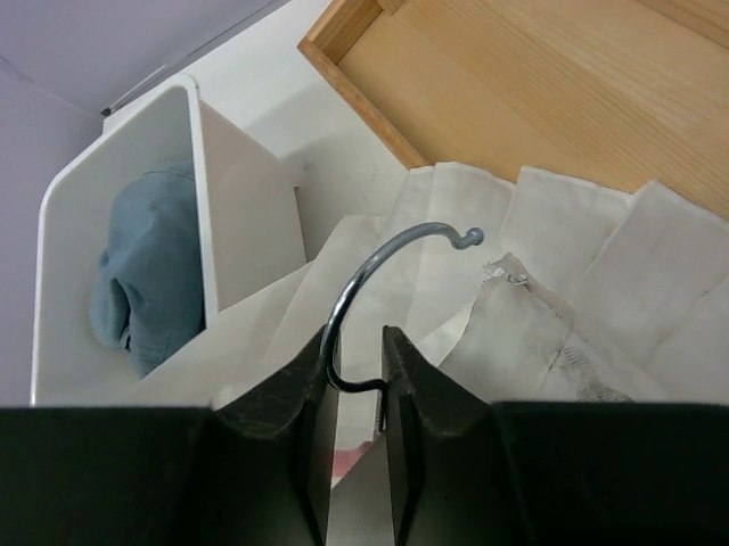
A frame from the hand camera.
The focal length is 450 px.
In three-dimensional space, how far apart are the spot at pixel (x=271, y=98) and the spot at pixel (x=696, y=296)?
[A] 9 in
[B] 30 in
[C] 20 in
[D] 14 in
C
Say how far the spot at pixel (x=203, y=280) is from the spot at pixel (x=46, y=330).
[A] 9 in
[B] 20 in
A
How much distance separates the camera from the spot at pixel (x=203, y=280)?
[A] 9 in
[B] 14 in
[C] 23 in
B
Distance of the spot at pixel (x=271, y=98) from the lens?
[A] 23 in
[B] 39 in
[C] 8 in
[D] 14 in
A
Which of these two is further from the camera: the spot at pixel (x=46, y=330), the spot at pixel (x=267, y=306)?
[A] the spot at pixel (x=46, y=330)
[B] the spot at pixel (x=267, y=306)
A
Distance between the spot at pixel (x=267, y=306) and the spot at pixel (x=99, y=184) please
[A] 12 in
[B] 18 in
A
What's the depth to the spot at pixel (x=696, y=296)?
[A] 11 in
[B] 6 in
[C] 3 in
A
